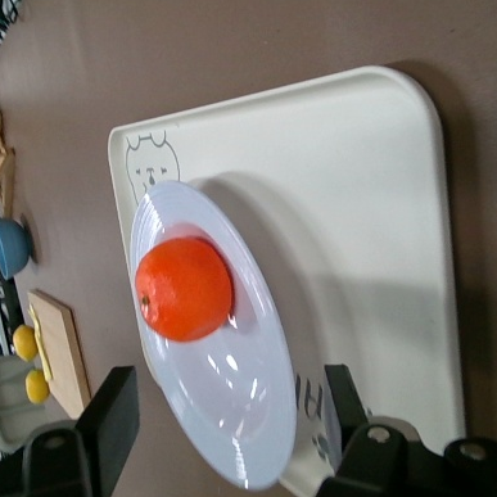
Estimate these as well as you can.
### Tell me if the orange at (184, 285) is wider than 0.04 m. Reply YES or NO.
YES

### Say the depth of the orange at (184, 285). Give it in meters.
0.319 m

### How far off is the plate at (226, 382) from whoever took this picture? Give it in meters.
0.387 m

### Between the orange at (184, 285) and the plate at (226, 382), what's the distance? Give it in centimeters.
11.2 cm

